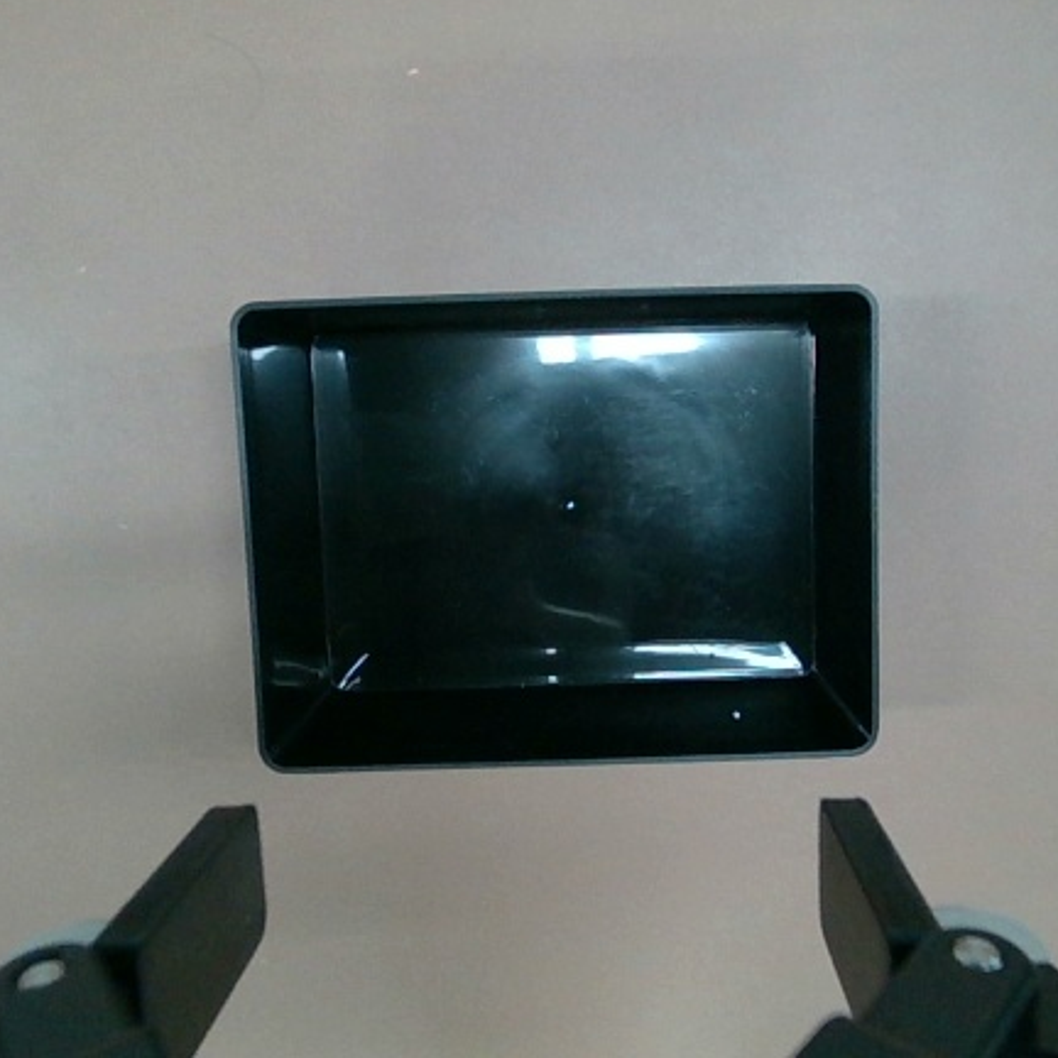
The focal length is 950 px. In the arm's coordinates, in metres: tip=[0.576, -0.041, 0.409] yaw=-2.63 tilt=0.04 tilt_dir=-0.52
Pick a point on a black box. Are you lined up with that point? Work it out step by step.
Black box: at (851, 522)
Where the gripper would land: (593, 514)
Gap right in the picture ≈ 0.143 m
Gap up in the picture ≈ 0.001 m
Picture right, in the arm's axes = (cos(yaw), sin(yaw)) = (cos(-2.63), sin(-2.63)) = (-0.872, -0.490)
Picture up, in the arm's axes = (-sin(yaw), cos(yaw)) = (0.490, -0.872)
Move = gap right * picture right + gap up * picture up = 0.143 * (-0.872, -0.490) + 0.001 * (0.490, -0.872) = (-0.124, -0.071) m
New position = tip + move = (0.576, -0.041) + (-0.124, -0.071) = (0.452, -0.112) m
Length of the move = sqrt((-0.124)^2 + (-0.071)^2) = 0.143 m
Lined up (within 0.02 m)? 0.143 >= 0.02, so no
